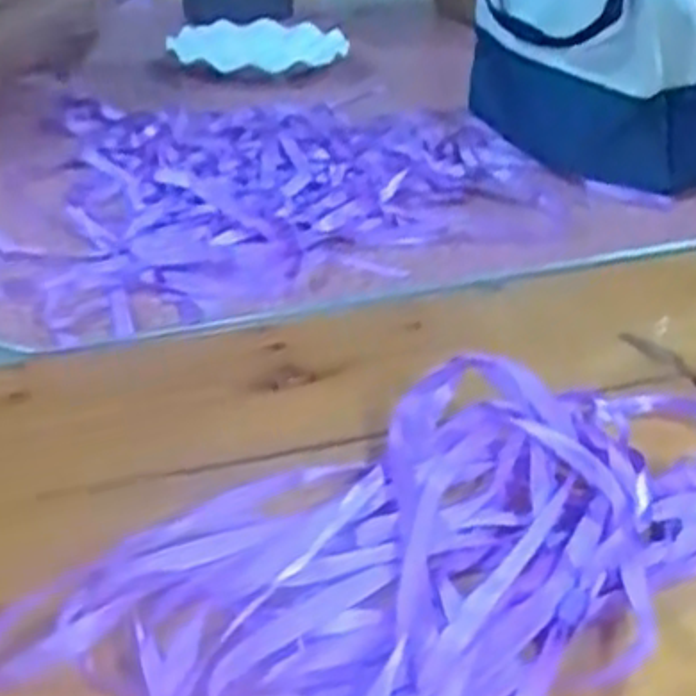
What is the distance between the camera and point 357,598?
383 mm

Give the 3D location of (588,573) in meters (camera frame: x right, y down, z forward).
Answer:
(0.093, 0.087, 0.400)

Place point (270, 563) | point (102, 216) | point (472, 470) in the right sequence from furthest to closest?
point (102, 216), point (472, 470), point (270, 563)

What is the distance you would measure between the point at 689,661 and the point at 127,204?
49.4 centimetres

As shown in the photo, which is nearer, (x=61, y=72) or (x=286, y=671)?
(x=286, y=671)

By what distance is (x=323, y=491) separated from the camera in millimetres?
452

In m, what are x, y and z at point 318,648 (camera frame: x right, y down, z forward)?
(-0.010, 0.106, 0.362)

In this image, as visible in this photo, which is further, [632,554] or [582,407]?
[582,407]

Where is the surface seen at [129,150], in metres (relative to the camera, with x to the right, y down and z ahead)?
(-0.171, -0.154, 0.809)

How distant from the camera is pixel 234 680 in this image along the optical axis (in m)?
0.35

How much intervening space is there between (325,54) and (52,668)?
81.9 cm

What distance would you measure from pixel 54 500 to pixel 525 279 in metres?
0.33

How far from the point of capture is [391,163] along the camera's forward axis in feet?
2.56

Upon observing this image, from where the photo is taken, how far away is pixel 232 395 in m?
0.52

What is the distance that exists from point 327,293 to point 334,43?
1.680 ft

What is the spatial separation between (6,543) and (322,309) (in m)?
0.26

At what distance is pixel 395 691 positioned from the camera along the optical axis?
0.34m

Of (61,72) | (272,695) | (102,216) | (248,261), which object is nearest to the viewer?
(272,695)

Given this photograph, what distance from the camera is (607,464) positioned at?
0.45 meters

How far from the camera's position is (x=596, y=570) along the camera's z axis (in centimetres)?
40.2

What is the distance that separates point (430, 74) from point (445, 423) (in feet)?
2.16

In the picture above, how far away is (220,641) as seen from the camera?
1.182ft

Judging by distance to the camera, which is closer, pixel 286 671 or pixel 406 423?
pixel 286 671
